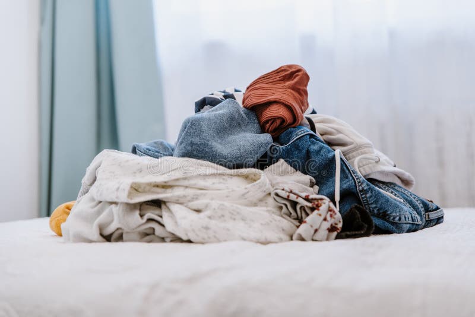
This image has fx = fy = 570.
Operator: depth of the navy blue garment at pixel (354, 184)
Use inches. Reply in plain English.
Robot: The z-distance from the camera to the navy blue garment at pixel (354, 184) is 42.5 in.
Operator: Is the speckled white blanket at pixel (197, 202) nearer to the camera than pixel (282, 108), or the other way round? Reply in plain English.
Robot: Of pixel (282, 108) and the speckled white blanket at pixel (197, 202), the camera is closer to the speckled white blanket at pixel (197, 202).
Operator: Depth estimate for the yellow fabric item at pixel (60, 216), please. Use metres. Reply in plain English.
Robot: The depth of the yellow fabric item at pixel (60, 216) is 1.158 m.
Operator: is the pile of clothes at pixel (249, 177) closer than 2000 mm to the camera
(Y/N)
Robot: Y.
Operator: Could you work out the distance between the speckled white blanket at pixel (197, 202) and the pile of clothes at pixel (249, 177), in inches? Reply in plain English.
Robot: The estimated distance from the pile of clothes at pixel (249, 177) to the speckled white blanket at pixel (197, 202) is 5.3 in.
